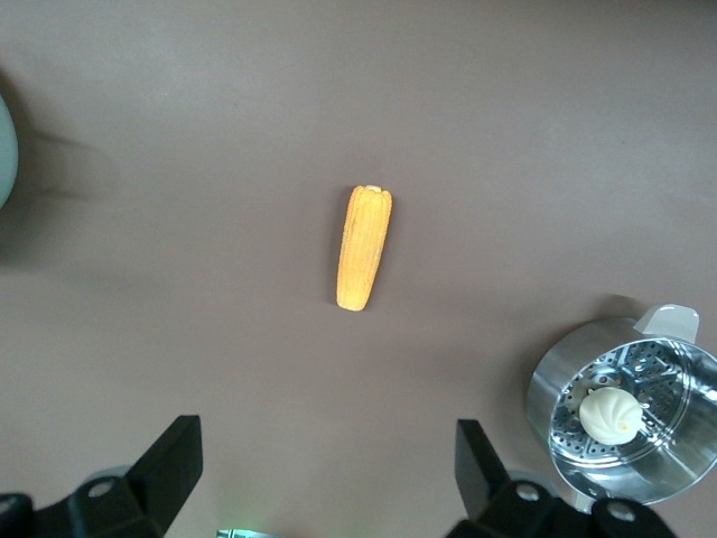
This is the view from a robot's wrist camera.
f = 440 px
(1) What's the depth of the surface at (270, 105) in this frame?
Solution: 518 millimetres.
(2) What's the depth of the surface at (361, 83) in this frame?
Solution: 514 millimetres.
(3) What's the depth of the surface at (463, 40) in this frame?
Solution: 505 millimetres.
(4) What's the depth of the surface at (309, 470) in this frame?
Solution: 643 millimetres.
(5) What's the depth of the surface at (44, 211) in this frame?
Solution: 543 millimetres.
(6) What's the depth of the surface at (18, 467) in this frame?
Solution: 632 millimetres.
(7) what is distance of the surface at (453, 114) to the camera
Solution: 525 millimetres.
(8) How far does the surface at (44, 211) sit from the surface at (463, 40)?
Solution: 558 millimetres.
